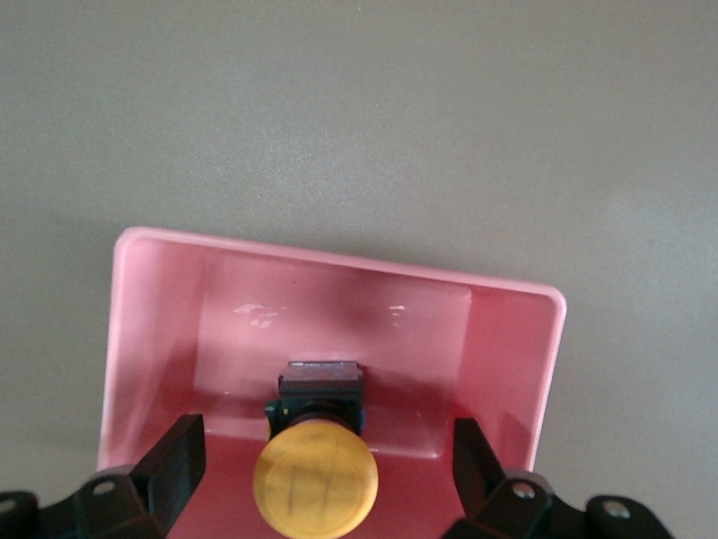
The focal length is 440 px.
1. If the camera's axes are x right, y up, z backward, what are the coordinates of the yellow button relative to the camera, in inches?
(-0.5, -2.4, -5.1)
